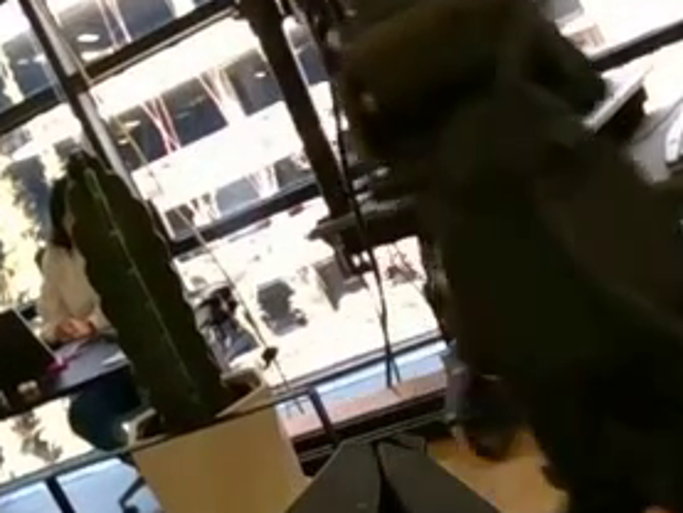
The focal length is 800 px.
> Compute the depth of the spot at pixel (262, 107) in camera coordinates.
Seen from the camera, the spot at pixel (262, 107) lies at a depth of 3.26 m.
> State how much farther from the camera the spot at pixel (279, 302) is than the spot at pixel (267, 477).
Relative to the camera, the spot at pixel (279, 302) is deeper than the spot at pixel (267, 477) by 2.76 m.
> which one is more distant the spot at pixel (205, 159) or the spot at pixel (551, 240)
Of the pair the spot at pixel (205, 159) and the spot at pixel (551, 240), the one farther out is the spot at pixel (205, 159).
